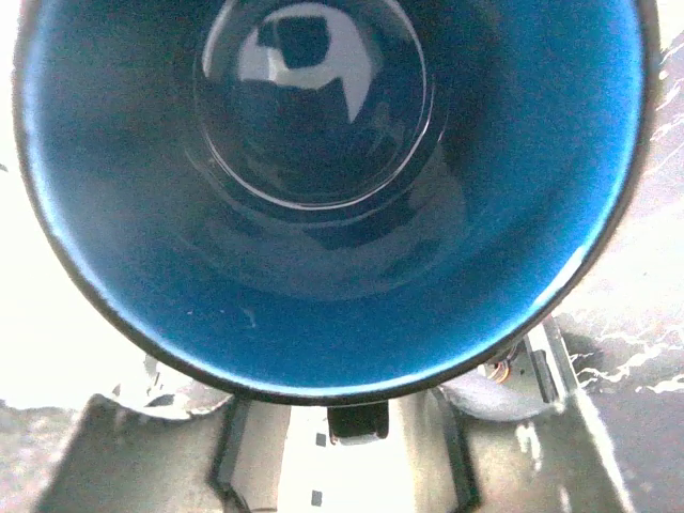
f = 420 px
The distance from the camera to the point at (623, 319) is 41.8 centimetres.
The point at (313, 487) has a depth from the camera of 80.2 centimetres.
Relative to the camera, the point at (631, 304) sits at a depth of 41.8 centimetres.
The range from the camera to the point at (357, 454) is 72.1 centimetres.
